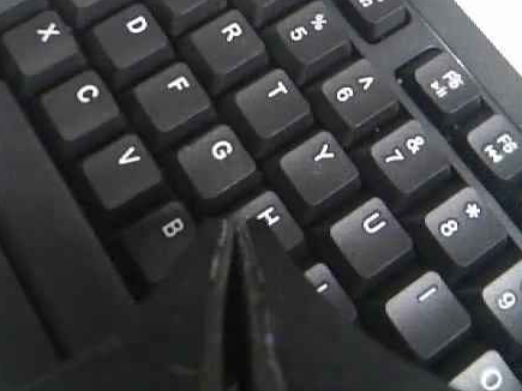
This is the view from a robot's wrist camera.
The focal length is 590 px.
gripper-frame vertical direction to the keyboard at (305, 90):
Up.
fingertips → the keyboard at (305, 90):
2.0 inches.
